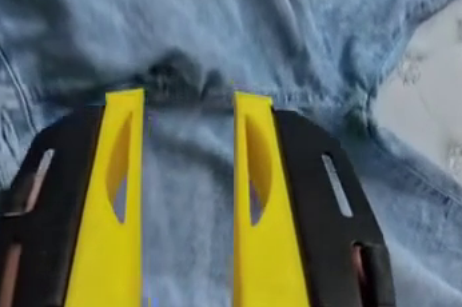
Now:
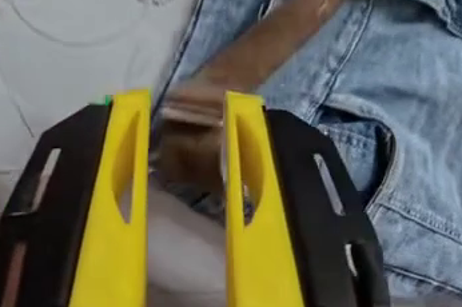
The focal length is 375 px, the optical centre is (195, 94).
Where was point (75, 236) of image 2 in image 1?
on the gripper
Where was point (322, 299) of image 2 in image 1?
on the gripper
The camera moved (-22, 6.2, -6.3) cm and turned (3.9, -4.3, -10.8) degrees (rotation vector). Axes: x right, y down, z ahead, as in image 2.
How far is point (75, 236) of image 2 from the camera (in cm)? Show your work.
In image 1: it moves with the camera, so can't triangulate
Depth ≈ 7.3 cm
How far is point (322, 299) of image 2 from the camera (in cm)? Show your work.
In image 1: it moves with the camera, so can't triangulate
Depth ≈ 6.3 cm
